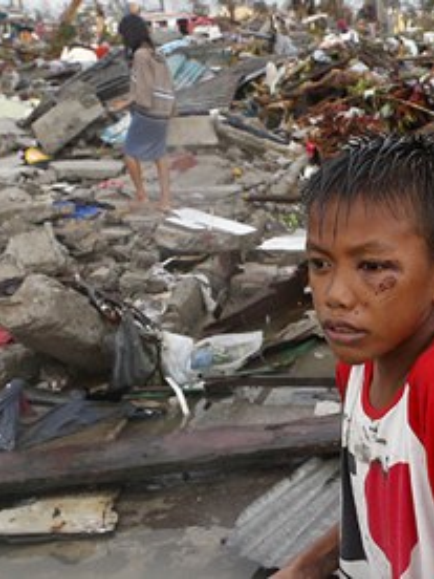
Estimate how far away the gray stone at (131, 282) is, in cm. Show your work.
Edge pixels: (118, 282), (147, 282)
Physical span ~ 20.3 cm
Span in the image = 147 - 118 = 29 px
Focal length ~ 780 px
Depth = focal length * physical span / span in the image = 780 * 20.3 / 29 = 546.0 cm
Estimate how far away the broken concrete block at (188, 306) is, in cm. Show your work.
Edge pixels: (185, 276), (185, 334)
Physical span ~ 37.2 cm
Span in the image = 334 - 276 = 58 px
Depth = focal length * physical span / span in the image = 780 * 37.2 / 58 = 500.3 cm
